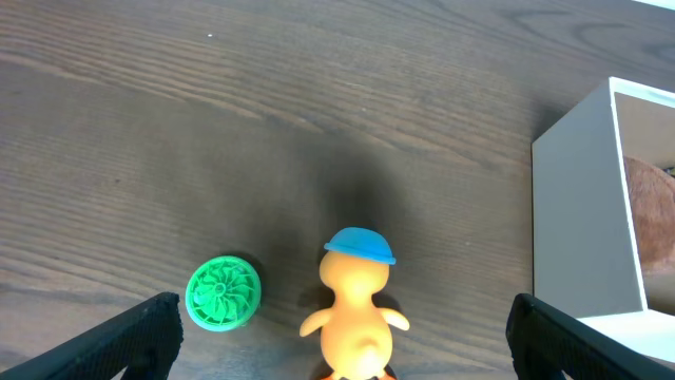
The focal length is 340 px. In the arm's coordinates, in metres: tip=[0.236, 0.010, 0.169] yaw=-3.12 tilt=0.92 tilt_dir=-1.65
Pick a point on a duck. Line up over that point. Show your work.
Duck: at (357, 341)
Where the gripper would land: (305, 341)
Offset right in the image ≈ 0.030 m
Offset up in the image ≈ -0.002 m
Image right, in the arm's axes = (cos(yaw), sin(yaw)) = (cos(-3.12), sin(-3.12)) = (-1.000, -0.022)
Image up, in the arm's axes = (-sin(yaw), cos(yaw)) = (0.022, -1.000)
Move = offset right · image right + offset up · image up = 0.030 · (-1.000, -0.022) + (-0.002) · (0.022, -1.000) = (-0.030, 0.001) m
New position = tip + move = (0.236, 0.010) + (-0.030, 0.001) = (0.206, 0.011) m
Length of the move = √((-0.030)² + 0.001²) = 0.030 m
Lined up to begin with (within 0.02 m)? 0.030 ≥ 0.02, so no
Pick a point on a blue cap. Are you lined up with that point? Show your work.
Blue cap: at (357, 242)
Where the gripper would land: (305, 341)
Offset right in the image ≈ 0.031 m
Offset up in the image ≈ 0.064 m
Image right, in the arm's axes = (cos(yaw), sin(yaw)) = (cos(-3.12), sin(-3.12)) = (-1.000, -0.022)
Image up, in the arm's axes = (-sin(yaw), cos(yaw)) = (0.022, -1.000)
Move = offset right · image right + offset up · image up = 0.031 · (-1.000, -0.022) + 0.064 · (0.022, -1.000) = (-0.030, -0.065) m
New position = tip + move = (0.236, 0.010) + (-0.030, -0.065) = (0.206, -0.055) m
Length of the move = √((-0.030)² + (-0.065)²) = 0.072 m
Lined up (within 0.02 m)? 0.072 ≥ 0.02, so no
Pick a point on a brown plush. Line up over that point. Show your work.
Brown plush: at (650, 183)
Where the gripper would land: (305, 341)
Offset right in the image ≈ 0.242 m
Offset up in the image ≈ 0.105 m
Image right, in the arm's axes = (cos(yaw), sin(yaw)) = (cos(-3.12), sin(-3.12)) = (-1.000, -0.022)
Image up, in the arm's axes = (-sin(yaw), cos(yaw)) = (0.022, -1.000)
Move = offset right · image right + offset up · image up = 0.242 · (-1.000, -0.022) + 0.105 · (0.022, -1.000) = (-0.240, -0.110) m
New position = tip + move = (0.236, 0.010) + (-0.240, -0.110) = (-0.004, -0.100) m
Length of the move = √((-0.240)² + (-0.110)²) = 0.264 m
Lined up to begin with (within 0.02 m)? 0.264 ≥ 0.02, so no
